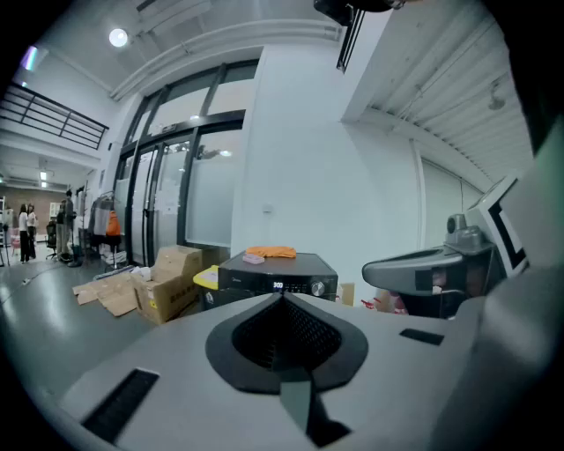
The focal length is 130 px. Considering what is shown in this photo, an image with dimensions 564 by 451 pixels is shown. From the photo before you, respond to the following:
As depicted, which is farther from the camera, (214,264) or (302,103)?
(214,264)

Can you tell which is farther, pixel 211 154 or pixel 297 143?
pixel 211 154

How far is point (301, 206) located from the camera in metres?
1.345

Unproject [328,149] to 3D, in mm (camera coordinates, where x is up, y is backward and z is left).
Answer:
(858, -1319, -516)

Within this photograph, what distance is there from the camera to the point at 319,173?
1.330 m

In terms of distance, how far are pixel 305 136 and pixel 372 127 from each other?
0.934m

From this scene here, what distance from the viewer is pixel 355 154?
130.2 cm

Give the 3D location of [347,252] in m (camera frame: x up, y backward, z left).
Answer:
(-0.280, -1.321, -0.700)

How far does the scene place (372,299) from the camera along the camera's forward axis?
1.301m

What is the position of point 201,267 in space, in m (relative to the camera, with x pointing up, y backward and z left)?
(-0.534, -1.532, 1.041)

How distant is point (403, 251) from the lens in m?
1.274

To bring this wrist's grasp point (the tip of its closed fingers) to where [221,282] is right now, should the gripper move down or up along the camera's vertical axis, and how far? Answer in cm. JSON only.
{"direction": "down", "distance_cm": 22.9}

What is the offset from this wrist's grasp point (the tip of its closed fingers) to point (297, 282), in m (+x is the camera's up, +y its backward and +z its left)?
(-0.203, -0.468, -0.063)

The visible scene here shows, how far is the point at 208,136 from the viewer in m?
1.758

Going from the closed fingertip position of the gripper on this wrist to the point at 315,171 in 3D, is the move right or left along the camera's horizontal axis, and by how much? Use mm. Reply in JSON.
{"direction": "right", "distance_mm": 344}

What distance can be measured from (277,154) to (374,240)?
1.442 m

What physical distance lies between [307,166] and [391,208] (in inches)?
42.61

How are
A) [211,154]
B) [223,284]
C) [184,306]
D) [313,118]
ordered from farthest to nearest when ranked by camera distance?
1. [211,154]
2. [313,118]
3. [184,306]
4. [223,284]

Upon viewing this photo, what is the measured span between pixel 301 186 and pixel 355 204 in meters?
0.611

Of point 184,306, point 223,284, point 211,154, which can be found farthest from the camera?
point 211,154

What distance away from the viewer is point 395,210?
1.278 meters

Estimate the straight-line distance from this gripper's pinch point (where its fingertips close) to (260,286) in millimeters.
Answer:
538

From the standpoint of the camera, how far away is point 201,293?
44.35 inches

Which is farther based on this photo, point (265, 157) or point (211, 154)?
point (211, 154)

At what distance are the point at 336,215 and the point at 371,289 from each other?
38.78 inches

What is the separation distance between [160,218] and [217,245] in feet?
3.831

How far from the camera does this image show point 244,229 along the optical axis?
138.2 centimetres
